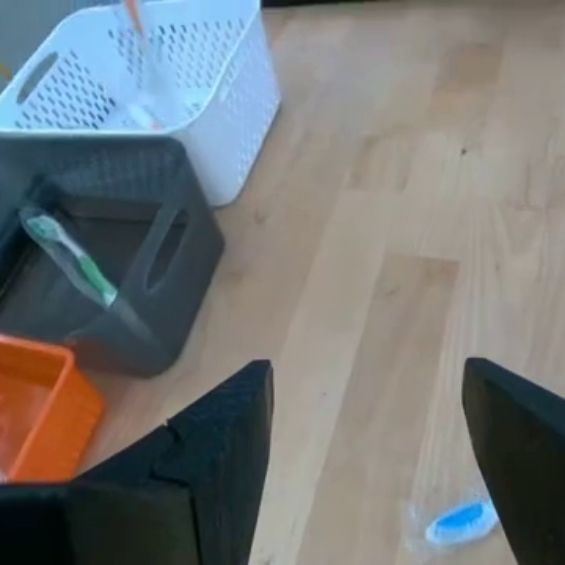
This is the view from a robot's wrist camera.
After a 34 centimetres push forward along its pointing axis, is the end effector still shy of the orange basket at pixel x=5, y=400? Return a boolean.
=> false
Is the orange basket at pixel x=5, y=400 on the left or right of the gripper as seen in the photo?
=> left
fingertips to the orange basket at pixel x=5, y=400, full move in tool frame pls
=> left 21.7 centimetres, down 12.8 centimetres, forward 18.9 centimetres
